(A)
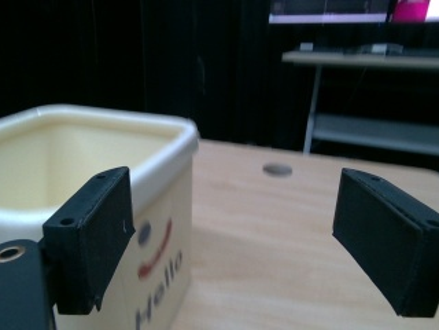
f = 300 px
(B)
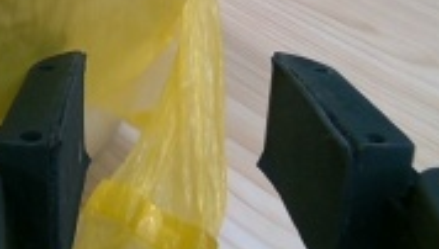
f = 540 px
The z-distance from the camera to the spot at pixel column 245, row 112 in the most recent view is 0.22 meters.
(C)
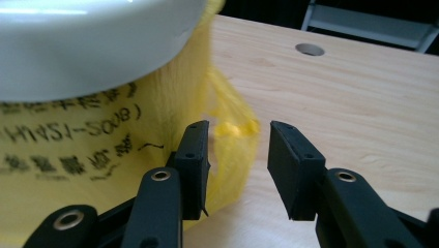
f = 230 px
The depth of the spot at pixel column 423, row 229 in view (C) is 0.06 meters.
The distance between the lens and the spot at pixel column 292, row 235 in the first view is 0.34 meters.
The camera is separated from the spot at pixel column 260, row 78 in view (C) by 0.31 meters.
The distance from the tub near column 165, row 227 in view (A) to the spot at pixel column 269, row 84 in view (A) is 1.99 meters.
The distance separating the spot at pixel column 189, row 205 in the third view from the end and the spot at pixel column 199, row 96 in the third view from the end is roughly 1.50 meters.
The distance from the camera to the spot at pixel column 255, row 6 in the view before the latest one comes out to 0.26 meters.
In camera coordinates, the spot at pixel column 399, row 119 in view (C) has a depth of 0.26 meters.
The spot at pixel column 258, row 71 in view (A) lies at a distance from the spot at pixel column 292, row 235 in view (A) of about 1.90 meters.
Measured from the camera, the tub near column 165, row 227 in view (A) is 0.20 meters away.
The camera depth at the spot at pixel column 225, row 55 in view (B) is 0.23 meters.
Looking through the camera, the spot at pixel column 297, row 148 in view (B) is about 0.09 meters away.
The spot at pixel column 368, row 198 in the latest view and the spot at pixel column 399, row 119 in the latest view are 0.26 meters apart.
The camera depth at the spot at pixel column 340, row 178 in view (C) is 0.07 meters.
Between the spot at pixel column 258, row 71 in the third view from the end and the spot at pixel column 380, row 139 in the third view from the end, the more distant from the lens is the spot at pixel column 258, row 71 in the third view from the end.
